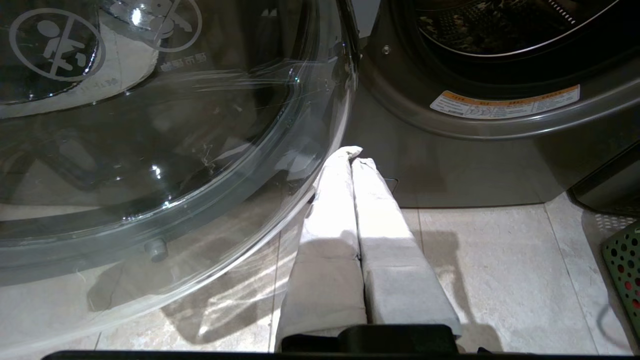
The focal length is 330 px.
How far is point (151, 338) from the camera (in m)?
0.639
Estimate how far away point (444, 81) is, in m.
0.490
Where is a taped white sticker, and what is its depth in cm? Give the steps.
Pixel: (463, 106)
Edge pixels: (430, 106), (577, 100)
Apparent size = sqrt((577 - 430)^2 + (106 - 100)^2) = 147 px
Physical size: about 24.5 cm
Distance = focal length * physical size / apparent size = 330 * 24.5 / 147 = 55.0 cm
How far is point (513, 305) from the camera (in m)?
0.696
